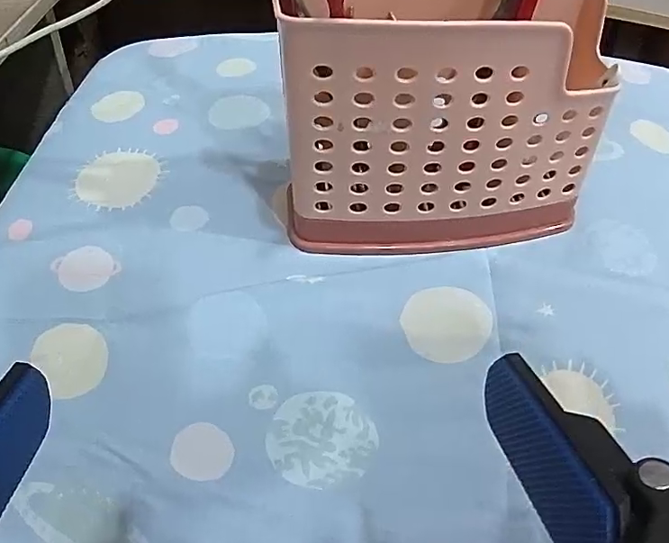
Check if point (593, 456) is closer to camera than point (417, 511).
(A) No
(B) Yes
B
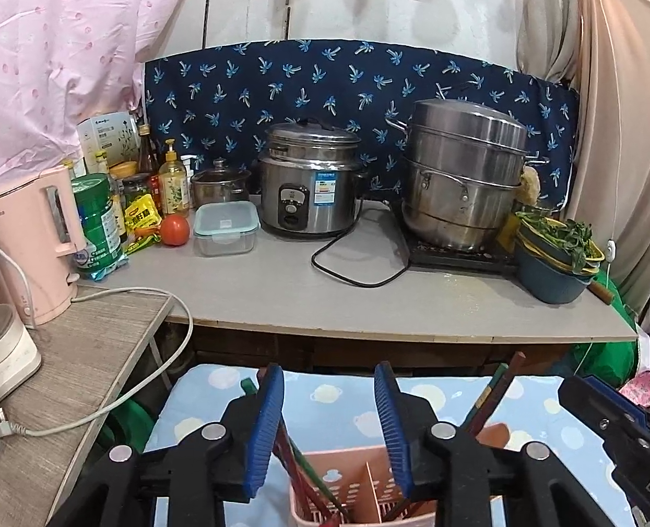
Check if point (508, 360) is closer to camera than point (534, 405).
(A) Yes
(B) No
B
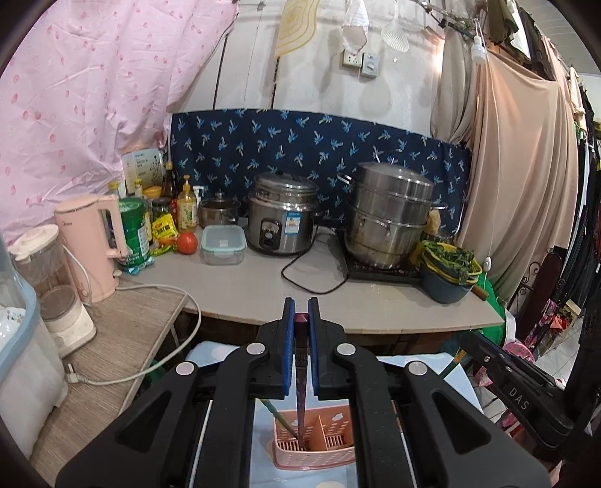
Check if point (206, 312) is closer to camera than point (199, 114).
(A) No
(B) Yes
B
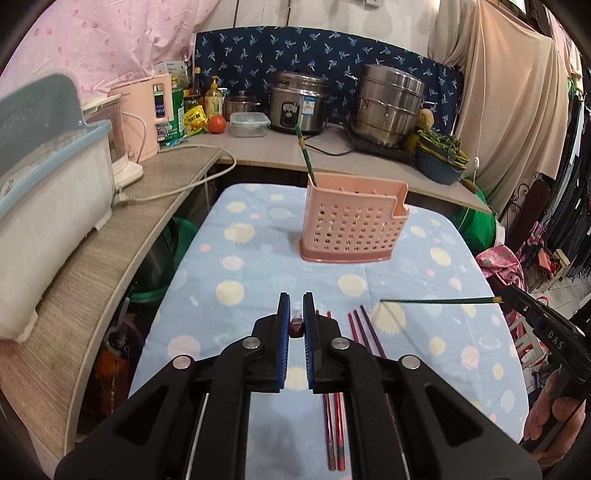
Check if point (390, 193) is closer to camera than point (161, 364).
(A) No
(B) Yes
A
